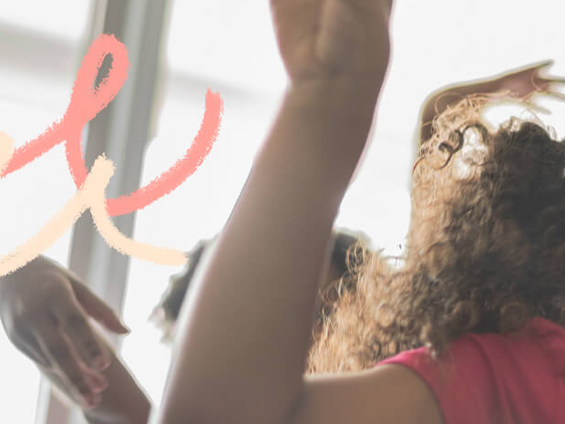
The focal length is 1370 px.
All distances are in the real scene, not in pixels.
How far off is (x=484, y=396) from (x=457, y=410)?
2cm

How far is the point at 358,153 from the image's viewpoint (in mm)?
606

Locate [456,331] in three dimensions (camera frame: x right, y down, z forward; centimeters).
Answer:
(10, 7, 77)

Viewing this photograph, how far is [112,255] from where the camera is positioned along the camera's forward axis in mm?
2303

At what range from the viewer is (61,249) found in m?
2.30

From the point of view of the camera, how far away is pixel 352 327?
0.98m

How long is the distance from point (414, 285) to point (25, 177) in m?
1.43

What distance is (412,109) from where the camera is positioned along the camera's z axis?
2613 millimetres

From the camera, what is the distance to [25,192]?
2239mm

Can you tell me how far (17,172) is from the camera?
88.0 inches

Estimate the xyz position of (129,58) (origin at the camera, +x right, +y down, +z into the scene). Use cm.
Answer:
(-25, -26, 238)

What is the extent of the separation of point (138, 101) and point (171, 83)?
7cm

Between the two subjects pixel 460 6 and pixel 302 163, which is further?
pixel 460 6

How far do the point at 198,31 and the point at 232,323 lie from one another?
1.90 meters

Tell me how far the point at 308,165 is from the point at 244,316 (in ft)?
0.23

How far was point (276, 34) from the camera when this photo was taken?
0.63 metres

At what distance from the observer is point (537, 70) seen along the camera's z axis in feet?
4.27

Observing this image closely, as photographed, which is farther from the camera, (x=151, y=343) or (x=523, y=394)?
(x=151, y=343)

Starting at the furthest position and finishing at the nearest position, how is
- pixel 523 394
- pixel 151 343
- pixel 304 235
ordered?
1. pixel 151 343
2. pixel 523 394
3. pixel 304 235

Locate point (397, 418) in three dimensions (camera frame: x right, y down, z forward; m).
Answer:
(0.05, 0.10, 0.65)

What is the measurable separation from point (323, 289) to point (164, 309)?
51 cm

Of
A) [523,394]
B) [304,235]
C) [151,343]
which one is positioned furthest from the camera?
[151,343]
